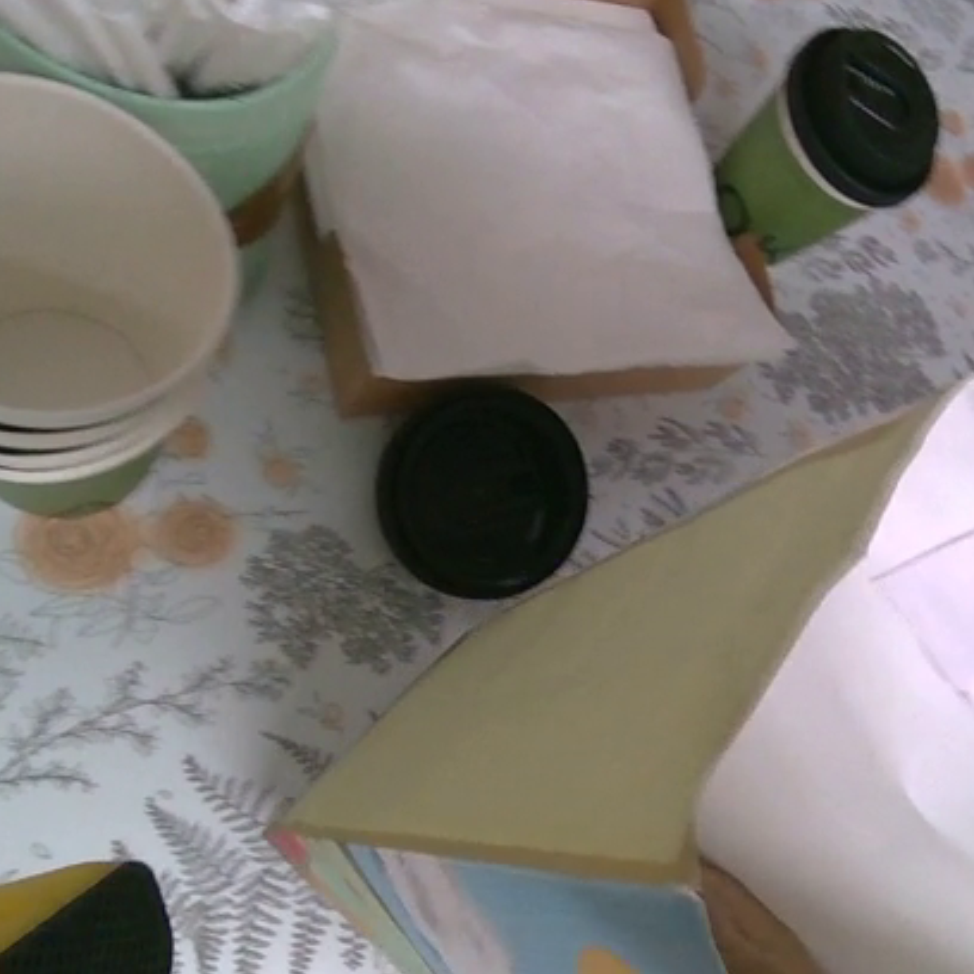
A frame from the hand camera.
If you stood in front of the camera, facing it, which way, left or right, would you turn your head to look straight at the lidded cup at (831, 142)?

Left.

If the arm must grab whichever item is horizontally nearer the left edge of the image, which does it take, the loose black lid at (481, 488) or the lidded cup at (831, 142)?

The loose black lid.

